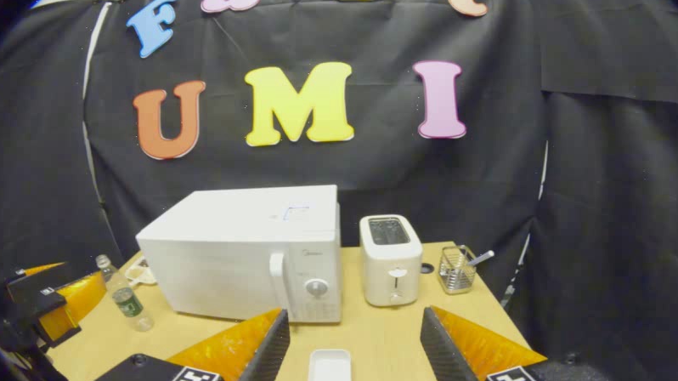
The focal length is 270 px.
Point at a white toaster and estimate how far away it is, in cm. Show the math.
Location: (390, 259)
Endpoints: (363, 262), (421, 258)
Size in the image = sqrt((421 - 363)^2 + (262 - 258)^2) = 58 px
Actual size: about 13.1 cm
Distance = focal length * actual size / size in the image = 270 * 13.1 / 58 = 61.0 cm
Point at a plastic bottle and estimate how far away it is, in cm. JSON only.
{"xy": [126, 295], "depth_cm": 40.3}
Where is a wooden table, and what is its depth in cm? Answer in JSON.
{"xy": [386, 346], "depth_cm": 49.4}
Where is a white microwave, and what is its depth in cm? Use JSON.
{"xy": [250, 253], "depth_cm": 47.0}
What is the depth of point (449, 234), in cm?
101.4
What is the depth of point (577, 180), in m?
0.69
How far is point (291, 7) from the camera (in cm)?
69.7
